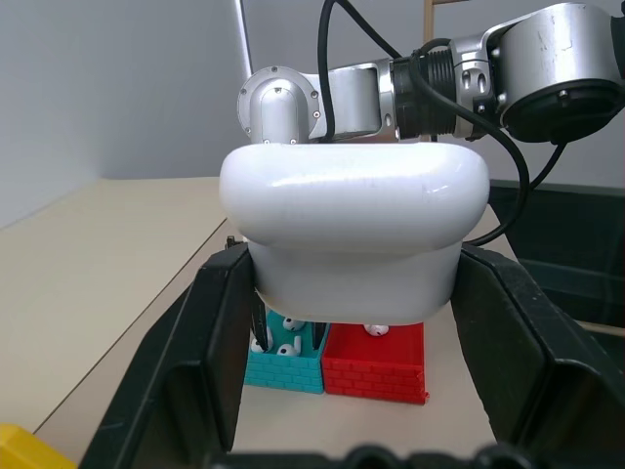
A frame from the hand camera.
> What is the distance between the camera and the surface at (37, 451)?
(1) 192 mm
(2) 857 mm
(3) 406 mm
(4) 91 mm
1
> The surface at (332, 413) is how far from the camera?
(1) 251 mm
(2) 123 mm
1
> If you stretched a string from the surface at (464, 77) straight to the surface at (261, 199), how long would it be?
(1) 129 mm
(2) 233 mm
2
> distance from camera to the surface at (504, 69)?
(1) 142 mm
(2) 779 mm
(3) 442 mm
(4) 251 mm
4
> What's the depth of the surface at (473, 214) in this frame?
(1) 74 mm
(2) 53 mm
1
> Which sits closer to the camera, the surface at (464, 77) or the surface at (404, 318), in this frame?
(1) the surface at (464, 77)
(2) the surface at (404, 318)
2
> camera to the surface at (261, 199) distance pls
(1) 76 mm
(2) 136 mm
1
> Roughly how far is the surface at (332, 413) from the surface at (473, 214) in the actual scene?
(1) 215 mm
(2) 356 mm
1
